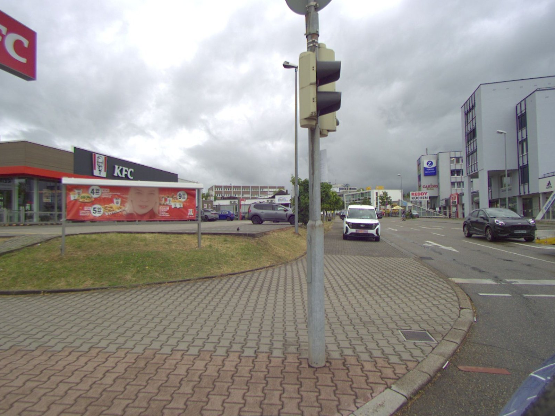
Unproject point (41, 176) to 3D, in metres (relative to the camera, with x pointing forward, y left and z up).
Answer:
(22.74, 15.98, 2.01)

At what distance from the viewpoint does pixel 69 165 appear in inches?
990

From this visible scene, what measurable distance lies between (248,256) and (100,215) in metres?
3.65

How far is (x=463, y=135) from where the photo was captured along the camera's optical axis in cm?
5361

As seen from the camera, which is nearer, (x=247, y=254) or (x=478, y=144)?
(x=247, y=254)

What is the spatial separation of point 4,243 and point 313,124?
28.3 ft

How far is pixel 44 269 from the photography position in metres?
6.53

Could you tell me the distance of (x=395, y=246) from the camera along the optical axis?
45.9 feet

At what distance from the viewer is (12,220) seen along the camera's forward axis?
71.2 feet

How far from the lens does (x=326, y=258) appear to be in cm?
984

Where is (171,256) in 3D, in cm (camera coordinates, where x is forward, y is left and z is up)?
(786, 245, -107)

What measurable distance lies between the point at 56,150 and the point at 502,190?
54488 millimetres

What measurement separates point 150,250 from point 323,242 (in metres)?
8.41

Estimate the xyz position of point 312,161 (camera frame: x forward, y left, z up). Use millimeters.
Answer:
(3239, -321, 424)

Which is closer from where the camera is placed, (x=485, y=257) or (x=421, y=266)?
(x=421, y=266)

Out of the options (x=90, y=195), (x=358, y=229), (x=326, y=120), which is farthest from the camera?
(x=358, y=229)

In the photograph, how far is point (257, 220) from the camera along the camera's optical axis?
26.3 meters

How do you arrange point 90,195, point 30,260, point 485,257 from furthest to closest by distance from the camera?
point 485,257, point 90,195, point 30,260

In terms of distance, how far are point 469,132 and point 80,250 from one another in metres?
55.7

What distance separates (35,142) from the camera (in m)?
22.3

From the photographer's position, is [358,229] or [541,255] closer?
[541,255]

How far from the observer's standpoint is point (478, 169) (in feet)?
156

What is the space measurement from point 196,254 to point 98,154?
24.4 meters
